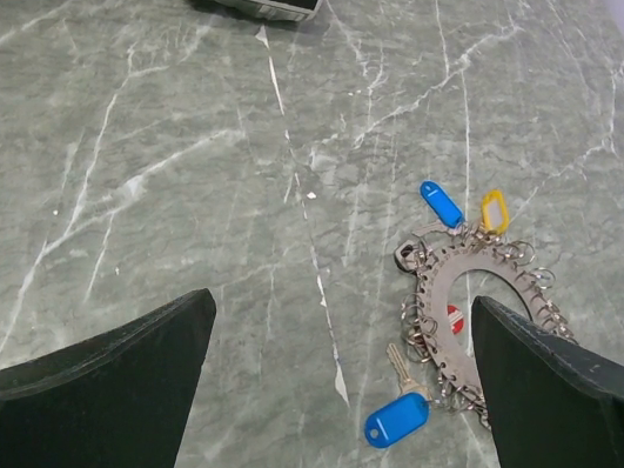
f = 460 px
how far till the fingertips are even with the blue key located at (398, 419)
A: 0.04 m B: 0.02 m
B

how far left-right is the silver key located at (409, 386) relative to the hand
A: 0.04 m right B: 0.04 m left
A

In this image, is the yellow tag less than 0.1 m from the tips of the fingers?
A: Yes B: No
B

Which way should I jog the tool to line it up with the blue key located at (398, 419), left or right?
A: left B: right
B

